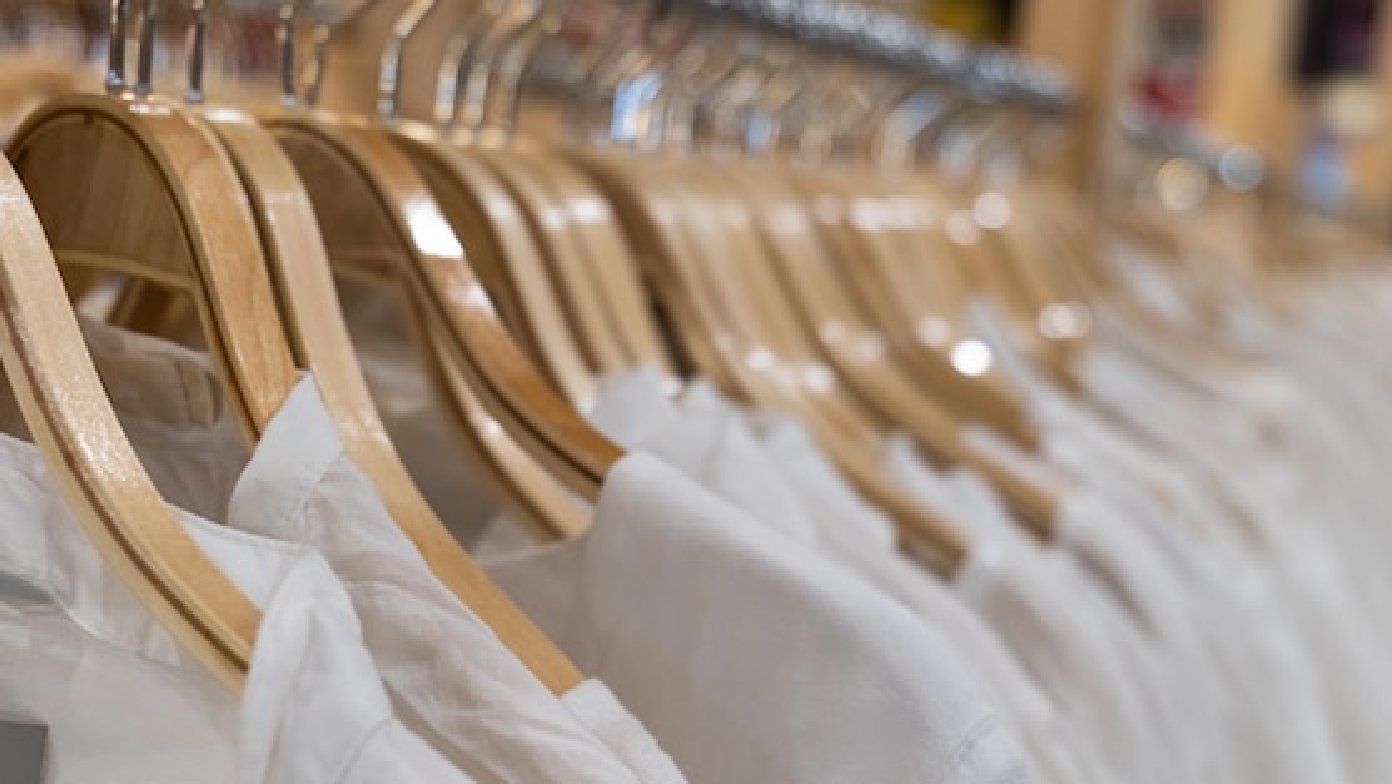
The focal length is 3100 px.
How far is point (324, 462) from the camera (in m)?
0.738
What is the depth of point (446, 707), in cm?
71.2
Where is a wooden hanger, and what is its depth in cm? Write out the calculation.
Position in the image: (356, 397)
Opposite edges: (211, 111), (557, 692)
Apparent size = sqrt((557 - 211)^2 + (692 - 111)^2) = 676 px
Actual size ≈ 17.0 cm
Depth = focal length * actual size / apparent size = 3100 * 17.0 / 676 = 78.0 cm
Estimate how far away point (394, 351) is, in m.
0.923
